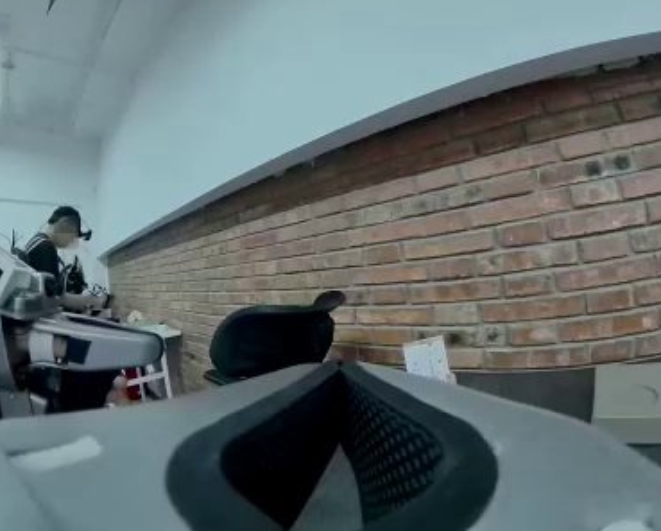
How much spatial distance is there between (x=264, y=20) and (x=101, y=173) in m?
3.139

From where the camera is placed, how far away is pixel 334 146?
0.746 m

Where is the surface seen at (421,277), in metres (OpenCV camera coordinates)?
(0.240, 0.033, 0.689)

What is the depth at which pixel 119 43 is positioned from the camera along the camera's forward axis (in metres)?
1.671

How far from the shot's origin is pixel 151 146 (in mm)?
1487

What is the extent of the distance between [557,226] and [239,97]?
111.4 cm

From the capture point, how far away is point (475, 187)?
586mm

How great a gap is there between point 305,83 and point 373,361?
0.864 m

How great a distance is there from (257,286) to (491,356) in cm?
86.2

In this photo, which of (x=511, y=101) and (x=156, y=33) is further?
(x=156, y=33)

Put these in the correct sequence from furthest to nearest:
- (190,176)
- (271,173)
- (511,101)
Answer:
1. (190,176)
2. (271,173)
3. (511,101)

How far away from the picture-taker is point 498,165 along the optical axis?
0.548 m

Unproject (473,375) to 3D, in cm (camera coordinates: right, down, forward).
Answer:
(34.6, 27.7, 60.0)

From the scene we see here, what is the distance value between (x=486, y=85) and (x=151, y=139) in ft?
6.247

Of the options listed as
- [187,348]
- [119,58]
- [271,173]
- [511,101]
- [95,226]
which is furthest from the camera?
[95,226]

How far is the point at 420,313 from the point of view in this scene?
2.296ft

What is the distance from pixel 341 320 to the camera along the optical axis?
85.6cm

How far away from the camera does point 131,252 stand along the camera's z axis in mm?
2202

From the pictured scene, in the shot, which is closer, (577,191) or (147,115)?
(577,191)

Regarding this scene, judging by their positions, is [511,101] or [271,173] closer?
[511,101]

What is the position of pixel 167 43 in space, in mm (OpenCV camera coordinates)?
(-1225, -1576, 1422)

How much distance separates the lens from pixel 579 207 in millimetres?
452

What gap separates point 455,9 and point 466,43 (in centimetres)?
10.9
